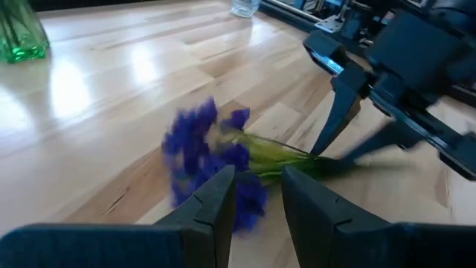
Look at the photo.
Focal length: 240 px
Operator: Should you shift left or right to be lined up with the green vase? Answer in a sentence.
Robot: The green vase lies to the gripper's left.
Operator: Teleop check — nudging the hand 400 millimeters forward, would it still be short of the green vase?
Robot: No.
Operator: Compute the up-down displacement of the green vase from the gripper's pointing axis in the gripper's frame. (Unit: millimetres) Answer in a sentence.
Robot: Looking through the wrist camera, the vertical separation between the gripper's forward line and the green vase is 65 millimeters up.
